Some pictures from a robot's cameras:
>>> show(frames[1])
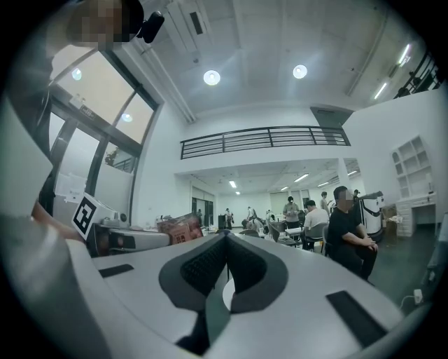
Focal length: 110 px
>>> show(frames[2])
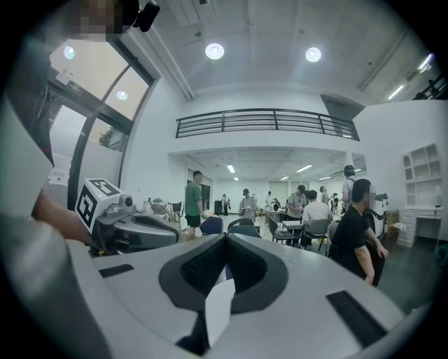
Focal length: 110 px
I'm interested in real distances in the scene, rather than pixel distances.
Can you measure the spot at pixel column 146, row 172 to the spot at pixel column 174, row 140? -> Approx. 1.34 metres.
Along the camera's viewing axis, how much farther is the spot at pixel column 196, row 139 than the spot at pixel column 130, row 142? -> Approx. 0.98 metres.
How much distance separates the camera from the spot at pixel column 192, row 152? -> Approx. 2.97 metres.
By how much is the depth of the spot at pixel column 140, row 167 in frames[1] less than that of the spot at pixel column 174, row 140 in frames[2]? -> 0.79 metres.
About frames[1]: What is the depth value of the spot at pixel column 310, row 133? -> Approx. 2.95 metres.
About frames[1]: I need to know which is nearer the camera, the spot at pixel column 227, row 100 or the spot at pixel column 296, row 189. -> The spot at pixel column 227, row 100.
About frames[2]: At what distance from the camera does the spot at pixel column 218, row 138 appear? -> Approx. 2.73 metres.
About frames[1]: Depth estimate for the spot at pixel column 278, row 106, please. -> Approx. 3.60 metres.
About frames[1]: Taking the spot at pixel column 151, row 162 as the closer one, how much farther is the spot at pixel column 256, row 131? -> Approx. 0.88 metres.
